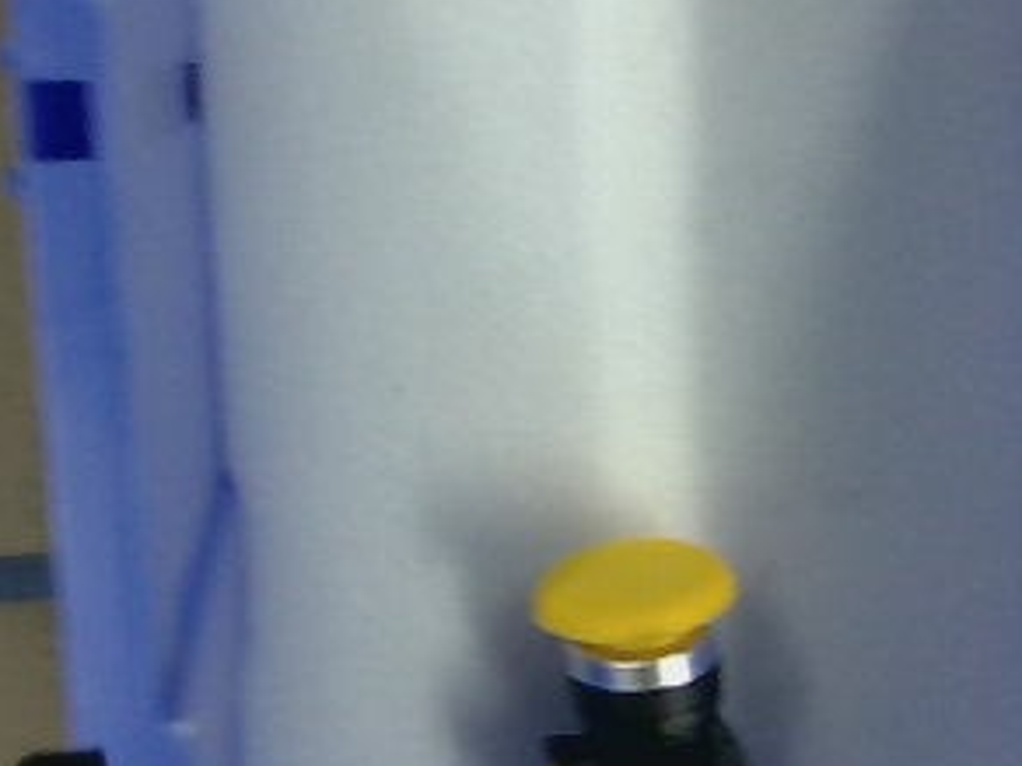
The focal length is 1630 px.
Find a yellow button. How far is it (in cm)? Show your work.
Position in the image: (628, 599)
Edges: (533, 599), (733, 599)
Span in the image = 733 - 533 = 200 px
Physical span: about 3.8 cm
Depth = focal length * physical span / span in the image = 1630 * 3.8 / 200 = 31.0 cm
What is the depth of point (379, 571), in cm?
32.6
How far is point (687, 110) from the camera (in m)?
0.324
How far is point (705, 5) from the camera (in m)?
0.323
